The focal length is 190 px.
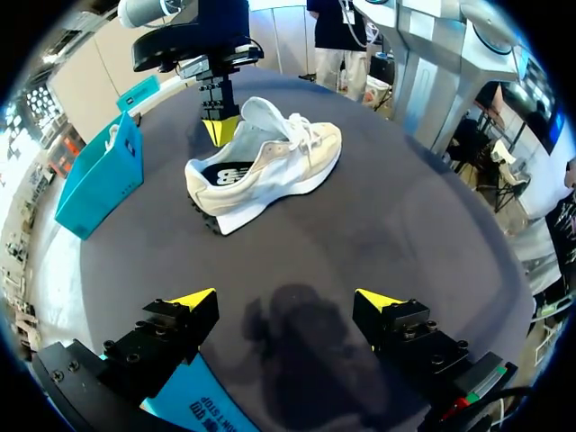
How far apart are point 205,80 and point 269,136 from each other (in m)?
0.146

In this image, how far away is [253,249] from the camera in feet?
0.923

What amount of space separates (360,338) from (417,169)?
1.145 ft

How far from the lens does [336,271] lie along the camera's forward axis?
25.5cm

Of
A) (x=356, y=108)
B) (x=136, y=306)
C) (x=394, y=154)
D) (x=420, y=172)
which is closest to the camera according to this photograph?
(x=136, y=306)

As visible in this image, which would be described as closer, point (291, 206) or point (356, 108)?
point (291, 206)

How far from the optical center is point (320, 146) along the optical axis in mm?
290

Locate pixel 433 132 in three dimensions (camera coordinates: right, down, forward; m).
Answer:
(0.605, -0.361, 0.547)

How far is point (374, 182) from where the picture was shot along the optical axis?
32.2cm

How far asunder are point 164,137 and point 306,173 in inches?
20.15

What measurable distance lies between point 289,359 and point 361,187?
0.978ft

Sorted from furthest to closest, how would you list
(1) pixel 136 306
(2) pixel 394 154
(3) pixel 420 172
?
(2) pixel 394 154 > (3) pixel 420 172 > (1) pixel 136 306

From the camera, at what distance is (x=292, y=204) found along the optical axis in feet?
1.028

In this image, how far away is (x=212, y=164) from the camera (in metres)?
0.266

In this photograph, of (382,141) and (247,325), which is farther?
(382,141)

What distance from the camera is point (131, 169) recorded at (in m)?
0.345

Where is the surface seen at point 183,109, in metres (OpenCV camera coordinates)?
(-0.405, -0.435, 0.573)

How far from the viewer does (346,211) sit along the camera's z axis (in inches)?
11.74

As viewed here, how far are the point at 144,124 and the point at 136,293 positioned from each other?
74.1 cm

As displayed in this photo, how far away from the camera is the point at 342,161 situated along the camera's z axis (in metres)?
0.352

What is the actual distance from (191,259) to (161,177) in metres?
0.249

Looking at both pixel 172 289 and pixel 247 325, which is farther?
pixel 172 289

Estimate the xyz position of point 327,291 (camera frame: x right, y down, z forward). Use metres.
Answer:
(0.055, 0.096, 0.243)
